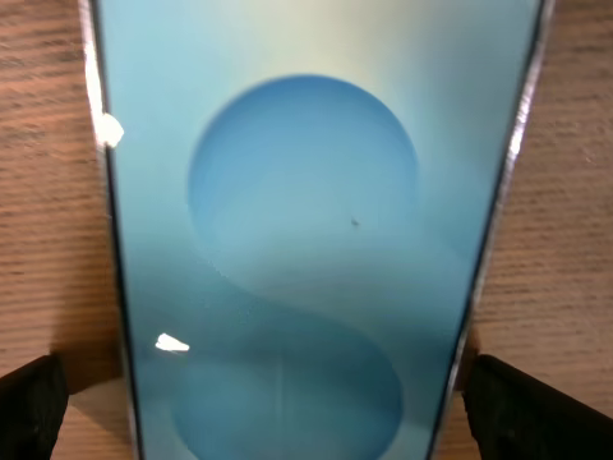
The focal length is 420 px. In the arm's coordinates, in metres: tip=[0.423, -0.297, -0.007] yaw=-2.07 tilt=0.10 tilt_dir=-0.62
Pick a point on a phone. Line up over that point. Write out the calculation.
Phone: pixel (322, 115)
Where the gripper would land: (266, 377)
Gap right in the image: about 0.009 m
Gap up in the image: about 0.058 m
Image right, in the arm's axes = (cos(yaw), sin(yaw)) = (cos(-2.07), sin(-2.07)) = (-0.479, -0.878)
Image up, in the arm's axes = (-sin(yaw), cos(yaw)) = (0.878, -0.479)
Move = gap right * image right + gap up * image up = 0.009 * (-0.479, -0.878) + 0.058 * (0.878, -0.479) = (0.047, -0.036) m
Goal = tip + move = (0.423, -0.297) + (0.047, -0.036) = (0.470, -0.333) m
Length of the move = sqrt(0.047^2 + (-0.036)^2) = 0.059 m
Already lined up (within 0.02 m)? 0.059 >= 0.02, so no
